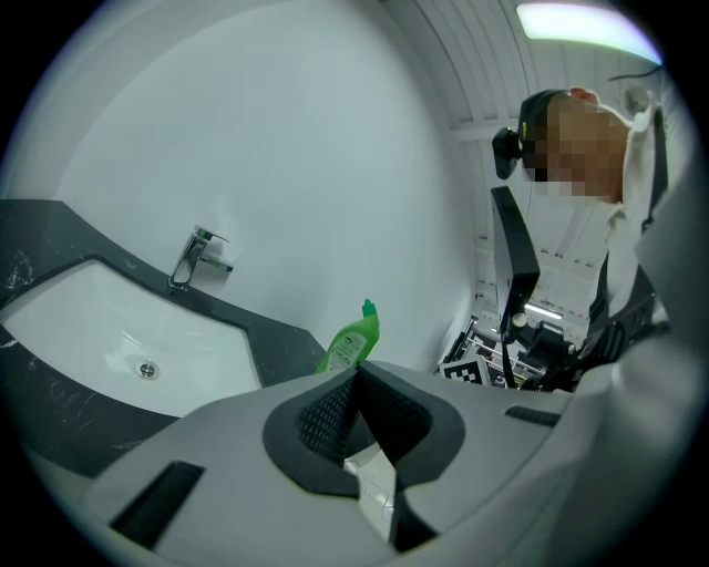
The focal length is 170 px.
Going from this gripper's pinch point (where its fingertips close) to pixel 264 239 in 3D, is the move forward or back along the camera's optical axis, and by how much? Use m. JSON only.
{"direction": "forward", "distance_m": 0.387}

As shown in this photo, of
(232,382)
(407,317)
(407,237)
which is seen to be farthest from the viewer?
(407,317)

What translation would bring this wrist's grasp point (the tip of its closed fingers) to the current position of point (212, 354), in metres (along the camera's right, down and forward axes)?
(-0.299, 0.098, 0.151)

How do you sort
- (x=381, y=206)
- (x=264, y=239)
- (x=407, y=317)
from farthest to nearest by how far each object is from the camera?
1. (x=407, y=317)
2. (x=381, y=206)
3. (x=264, y=239)

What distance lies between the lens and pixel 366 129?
58.8cm

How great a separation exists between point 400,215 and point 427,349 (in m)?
1.837

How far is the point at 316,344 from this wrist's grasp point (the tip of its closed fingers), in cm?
54.5

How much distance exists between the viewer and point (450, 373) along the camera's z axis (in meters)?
0.207

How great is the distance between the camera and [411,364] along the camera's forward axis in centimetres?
179.6

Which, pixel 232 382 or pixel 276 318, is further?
pixel 276 318

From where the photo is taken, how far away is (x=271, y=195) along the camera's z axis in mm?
467

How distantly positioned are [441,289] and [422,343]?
67.4 centimetres

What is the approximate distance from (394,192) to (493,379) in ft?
14.009

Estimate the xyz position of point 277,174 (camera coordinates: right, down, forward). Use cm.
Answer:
(-25.0, -34.0, 45.3)

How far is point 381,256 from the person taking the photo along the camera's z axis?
892 mm

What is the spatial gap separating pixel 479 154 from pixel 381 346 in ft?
6.713

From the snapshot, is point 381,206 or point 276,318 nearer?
point 276,318

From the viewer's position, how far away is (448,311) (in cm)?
216.5

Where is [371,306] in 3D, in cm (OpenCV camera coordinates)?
(3.6, 5.9, 37.7)

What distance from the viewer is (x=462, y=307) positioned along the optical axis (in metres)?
2.840

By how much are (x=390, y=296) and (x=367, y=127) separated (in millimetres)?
927

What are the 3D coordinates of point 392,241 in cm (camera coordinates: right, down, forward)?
(21.0, -22.0, 92.3)

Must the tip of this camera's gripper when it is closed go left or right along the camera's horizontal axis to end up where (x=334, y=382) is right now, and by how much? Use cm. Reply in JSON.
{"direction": "left", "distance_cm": 2.0}

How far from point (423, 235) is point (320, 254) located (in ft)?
2.702

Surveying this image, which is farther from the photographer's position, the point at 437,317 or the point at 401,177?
the point at 437,317

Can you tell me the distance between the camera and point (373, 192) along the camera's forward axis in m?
0.731

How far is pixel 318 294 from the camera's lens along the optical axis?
2.283 ft
